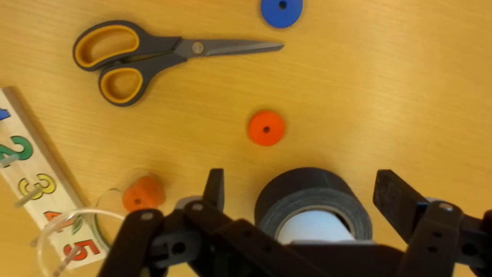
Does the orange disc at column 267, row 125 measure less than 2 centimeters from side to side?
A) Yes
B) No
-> B
